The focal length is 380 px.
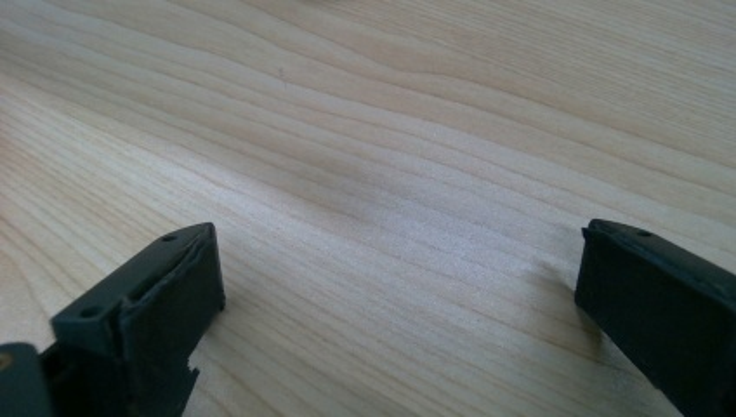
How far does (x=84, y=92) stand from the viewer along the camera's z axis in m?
0.129

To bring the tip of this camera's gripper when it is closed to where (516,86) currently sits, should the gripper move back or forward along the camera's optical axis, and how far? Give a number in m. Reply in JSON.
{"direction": "forward", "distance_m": 0.018}

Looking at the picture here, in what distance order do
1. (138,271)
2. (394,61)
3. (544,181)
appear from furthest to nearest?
1. (394,61)
2. (544,181)
3. (138,271)

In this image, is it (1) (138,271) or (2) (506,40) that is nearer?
(1) (138,271)

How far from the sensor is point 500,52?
0.137 meters

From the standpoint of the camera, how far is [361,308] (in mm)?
98

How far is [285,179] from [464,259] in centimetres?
5.7

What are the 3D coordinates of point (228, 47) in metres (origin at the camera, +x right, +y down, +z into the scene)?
(-0.051, -0.059, 0.138)

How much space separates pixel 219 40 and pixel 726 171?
6.90 inches

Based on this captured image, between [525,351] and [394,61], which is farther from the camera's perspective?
[394,61]

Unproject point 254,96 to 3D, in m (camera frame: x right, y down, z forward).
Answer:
(-0.038, -0.038, 0.128)

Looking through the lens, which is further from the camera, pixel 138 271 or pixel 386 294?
pixel 386 294

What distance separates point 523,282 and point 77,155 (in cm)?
13.9

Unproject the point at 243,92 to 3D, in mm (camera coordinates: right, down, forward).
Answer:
(-42, -39, 129)

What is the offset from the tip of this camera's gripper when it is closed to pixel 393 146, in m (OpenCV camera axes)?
(-0.001, -0.026, 0.007)

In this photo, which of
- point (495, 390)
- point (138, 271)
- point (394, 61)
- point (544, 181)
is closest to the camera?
point (138, 271)

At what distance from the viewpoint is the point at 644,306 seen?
6.9 centimetres

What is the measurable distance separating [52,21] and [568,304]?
20.5cm

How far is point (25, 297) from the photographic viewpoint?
9.8 centimetres

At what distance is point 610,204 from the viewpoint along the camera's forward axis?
0.111 meters

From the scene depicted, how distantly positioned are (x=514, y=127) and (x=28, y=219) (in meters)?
0.149

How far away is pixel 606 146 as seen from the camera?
0.120 metres

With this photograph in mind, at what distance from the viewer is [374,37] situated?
141 millimetres

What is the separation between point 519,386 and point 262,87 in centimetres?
11.8

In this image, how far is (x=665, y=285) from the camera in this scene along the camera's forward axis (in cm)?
6.4

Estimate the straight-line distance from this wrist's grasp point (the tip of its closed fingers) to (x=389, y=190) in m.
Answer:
0.012

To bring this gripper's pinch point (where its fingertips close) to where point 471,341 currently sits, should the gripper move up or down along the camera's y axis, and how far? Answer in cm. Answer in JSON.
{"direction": "down", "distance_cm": 2.7}
